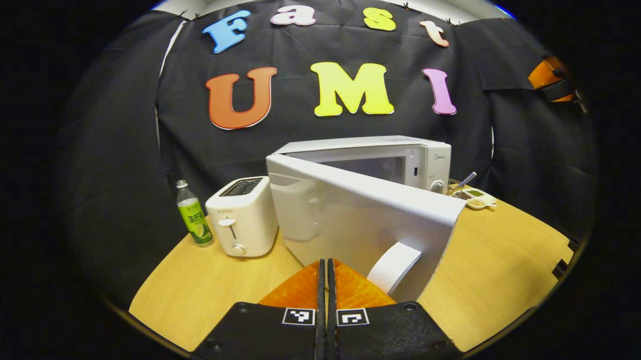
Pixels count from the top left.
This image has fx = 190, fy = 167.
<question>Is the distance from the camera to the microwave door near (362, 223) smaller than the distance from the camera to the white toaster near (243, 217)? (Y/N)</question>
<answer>Y</answer>
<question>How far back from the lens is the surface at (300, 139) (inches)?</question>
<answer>27.7 inches</answer>
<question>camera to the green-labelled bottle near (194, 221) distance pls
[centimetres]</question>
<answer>36.0 centimetres</answer>
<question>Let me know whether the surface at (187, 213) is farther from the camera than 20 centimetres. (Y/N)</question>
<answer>Y</answer>
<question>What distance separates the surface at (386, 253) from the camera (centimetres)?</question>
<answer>11.5 centimetres</answer>
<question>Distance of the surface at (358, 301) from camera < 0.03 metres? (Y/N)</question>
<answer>N</answer>
